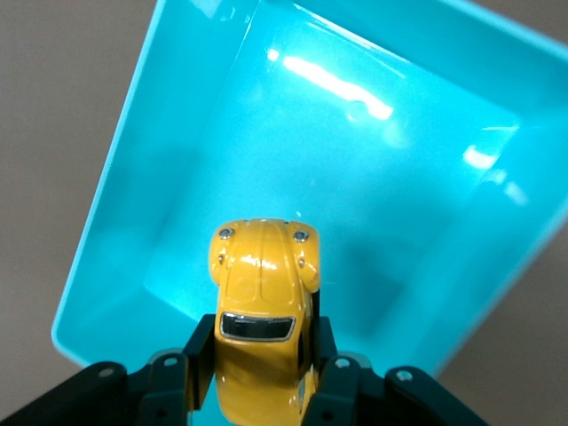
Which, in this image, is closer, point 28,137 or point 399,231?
point 399,231

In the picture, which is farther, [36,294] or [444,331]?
[36,294]

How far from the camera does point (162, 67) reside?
0.219 m

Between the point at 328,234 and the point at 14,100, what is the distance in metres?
0.338

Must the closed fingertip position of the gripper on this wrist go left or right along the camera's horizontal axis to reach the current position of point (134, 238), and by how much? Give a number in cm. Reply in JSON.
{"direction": "left", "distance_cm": 11.8}

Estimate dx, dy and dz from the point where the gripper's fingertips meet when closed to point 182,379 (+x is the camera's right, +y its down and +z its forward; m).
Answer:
(-0.023, -0.011, -0.057)

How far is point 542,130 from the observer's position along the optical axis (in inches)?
8.81

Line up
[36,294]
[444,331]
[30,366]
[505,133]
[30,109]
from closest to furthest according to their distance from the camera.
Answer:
1. [444,331]
2. [505,133]
3. [30,109]
4. [36,294]
5. [30,366]

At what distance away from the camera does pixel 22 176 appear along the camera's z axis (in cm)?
35.9

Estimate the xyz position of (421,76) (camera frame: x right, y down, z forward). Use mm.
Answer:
(102, -107, 260)

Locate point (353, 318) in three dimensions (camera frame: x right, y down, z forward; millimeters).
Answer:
(61, 93, 314)

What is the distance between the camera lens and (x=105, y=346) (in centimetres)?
28.3

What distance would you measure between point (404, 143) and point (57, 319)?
0.298 metres

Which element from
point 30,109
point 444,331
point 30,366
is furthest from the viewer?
point 30,366

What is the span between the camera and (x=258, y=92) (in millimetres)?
289

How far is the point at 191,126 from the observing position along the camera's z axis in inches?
10.96

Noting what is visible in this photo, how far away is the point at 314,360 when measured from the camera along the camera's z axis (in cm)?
14.2

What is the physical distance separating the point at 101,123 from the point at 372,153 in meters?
0.254

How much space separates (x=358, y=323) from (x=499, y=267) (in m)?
0.140

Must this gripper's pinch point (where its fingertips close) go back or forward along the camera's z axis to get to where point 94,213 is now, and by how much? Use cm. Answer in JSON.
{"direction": "forward", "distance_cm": 6.7}

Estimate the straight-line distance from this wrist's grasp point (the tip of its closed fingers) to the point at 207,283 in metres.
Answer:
0.189

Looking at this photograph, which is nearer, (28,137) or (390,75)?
(390,75)

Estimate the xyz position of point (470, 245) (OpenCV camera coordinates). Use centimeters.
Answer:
(13.2, 2.0, 24.5)

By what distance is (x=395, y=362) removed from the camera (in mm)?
279

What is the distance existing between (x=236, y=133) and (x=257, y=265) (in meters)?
0.189

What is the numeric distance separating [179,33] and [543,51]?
0.202 m

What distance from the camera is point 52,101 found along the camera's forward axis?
0.333m
